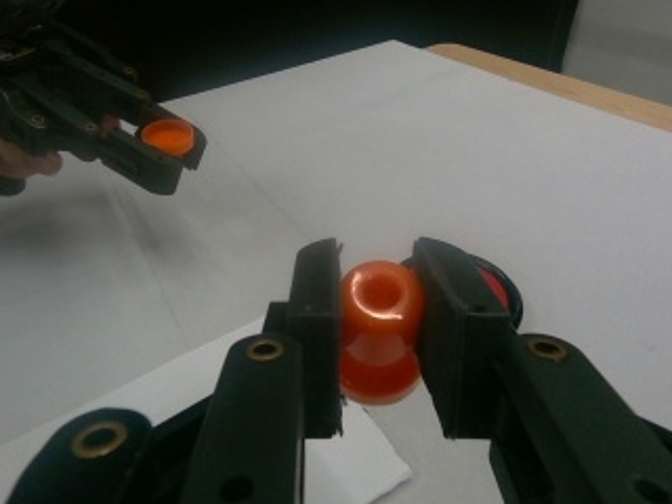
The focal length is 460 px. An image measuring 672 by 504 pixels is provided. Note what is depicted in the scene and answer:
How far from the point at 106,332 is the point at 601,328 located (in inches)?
9.91

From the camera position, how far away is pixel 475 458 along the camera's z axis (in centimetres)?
17.6

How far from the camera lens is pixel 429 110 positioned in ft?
1.39

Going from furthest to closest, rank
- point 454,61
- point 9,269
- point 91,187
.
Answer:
point 454,61
point 91,187
point 9,269

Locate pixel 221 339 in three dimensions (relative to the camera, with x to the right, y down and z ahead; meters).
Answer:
(-0.058, 0.044, 0.232)

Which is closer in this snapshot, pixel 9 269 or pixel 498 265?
pixel 498 265

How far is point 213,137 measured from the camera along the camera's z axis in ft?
1.35

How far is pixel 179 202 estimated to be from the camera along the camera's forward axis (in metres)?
0.34

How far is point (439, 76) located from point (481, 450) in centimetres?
40.8

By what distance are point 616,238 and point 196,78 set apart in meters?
0.51

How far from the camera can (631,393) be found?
192 mm

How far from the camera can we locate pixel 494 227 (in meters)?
0.28

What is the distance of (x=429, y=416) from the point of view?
19.1cm

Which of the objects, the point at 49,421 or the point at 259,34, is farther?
the point at 259,34

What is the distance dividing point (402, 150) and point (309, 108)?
0.12 metres

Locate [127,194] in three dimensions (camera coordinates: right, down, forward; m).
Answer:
(-0.160, -0.044, 0.348)

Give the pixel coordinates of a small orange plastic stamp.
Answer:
(379,332)

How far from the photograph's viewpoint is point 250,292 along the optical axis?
0.842ft
